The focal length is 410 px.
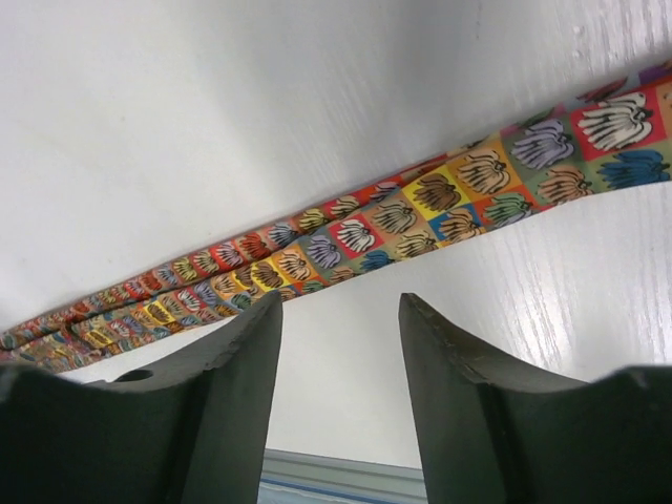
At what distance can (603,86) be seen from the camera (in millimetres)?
154

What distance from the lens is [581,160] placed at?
0.546ft

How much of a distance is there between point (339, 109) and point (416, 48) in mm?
47

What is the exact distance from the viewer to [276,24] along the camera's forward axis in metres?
0.186

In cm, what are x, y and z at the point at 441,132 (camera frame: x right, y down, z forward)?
(5.0, -6.3, 18.8)

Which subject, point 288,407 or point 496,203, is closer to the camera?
point 496,203

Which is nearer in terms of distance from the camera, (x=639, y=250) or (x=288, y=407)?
(x=639, y=250)

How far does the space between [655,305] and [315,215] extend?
0.188m

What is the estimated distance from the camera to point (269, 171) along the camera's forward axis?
0.775 ft

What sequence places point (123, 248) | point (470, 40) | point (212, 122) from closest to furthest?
1. point (470, 40)
2. point (212, 122)
3. point (123, 248)

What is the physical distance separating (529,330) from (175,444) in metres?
0.223

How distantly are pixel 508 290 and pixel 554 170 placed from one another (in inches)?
2.99

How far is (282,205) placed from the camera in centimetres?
24.7

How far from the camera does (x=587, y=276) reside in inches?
8.03

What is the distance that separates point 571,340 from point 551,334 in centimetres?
1.1

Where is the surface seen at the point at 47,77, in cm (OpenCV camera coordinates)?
(-18.9, -12.4, 25.4)

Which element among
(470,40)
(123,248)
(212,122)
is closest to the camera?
(470,40)

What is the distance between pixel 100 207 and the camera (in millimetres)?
310

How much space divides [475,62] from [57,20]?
239 mm

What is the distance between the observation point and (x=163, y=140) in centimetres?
25.1

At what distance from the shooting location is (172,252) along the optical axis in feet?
1.024

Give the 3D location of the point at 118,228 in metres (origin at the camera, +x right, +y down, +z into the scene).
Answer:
(-0.175, -0.030, 0.318)

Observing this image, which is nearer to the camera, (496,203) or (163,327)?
(496,203)
